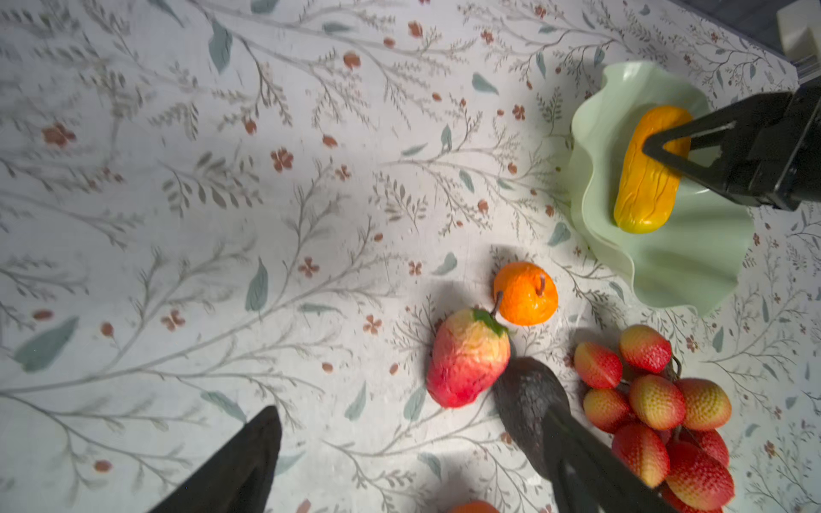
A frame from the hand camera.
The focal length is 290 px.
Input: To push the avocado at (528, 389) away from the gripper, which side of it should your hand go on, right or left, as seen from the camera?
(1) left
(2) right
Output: 1
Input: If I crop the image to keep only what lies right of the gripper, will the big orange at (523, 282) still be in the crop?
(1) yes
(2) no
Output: 1
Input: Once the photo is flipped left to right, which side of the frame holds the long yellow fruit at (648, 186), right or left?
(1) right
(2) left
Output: 2
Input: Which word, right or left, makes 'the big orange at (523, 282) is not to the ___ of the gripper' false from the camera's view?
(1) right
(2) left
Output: 1
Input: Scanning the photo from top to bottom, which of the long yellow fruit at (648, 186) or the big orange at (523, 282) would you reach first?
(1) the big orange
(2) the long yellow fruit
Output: 2
